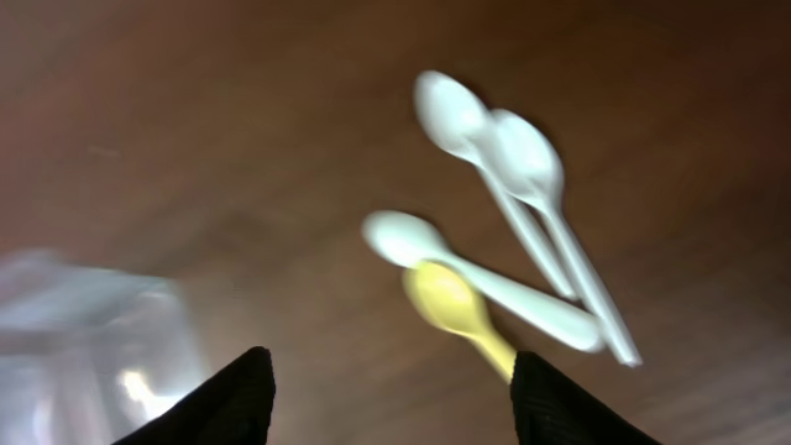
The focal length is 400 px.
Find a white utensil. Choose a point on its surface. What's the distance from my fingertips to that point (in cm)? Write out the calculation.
Where the fingertips would meet: at (391, 368), depth ≈ 9.5 cm
White utensil: at (402, 236), depth ≈ 27.5 cm
Forward = object depth - fingertip depth = 27.5 - 9.5 = 18.0 cm
Right of the fingertips ≈ 0.7 cm
Down from the fingertips ≈ -2.4 cm
Distance = √(forward² + right² + down²) = √(18.0² + 0.7² + (-2.4)²) = 18.2 cm
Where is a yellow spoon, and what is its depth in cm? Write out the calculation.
Pixel: (449, 303)
Edge pixels: (453, 332), (480, 296)
Apparent span = √((480 - 453)² + (332 - 296)²) = 45 px
Actual span ≈ 2.9 cm
Distance = focal length × actual span / apparent span = 400 × 2.9 / 45 = 25.8 cm
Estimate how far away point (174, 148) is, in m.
0.336
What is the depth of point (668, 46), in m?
0.262
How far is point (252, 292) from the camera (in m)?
0.296
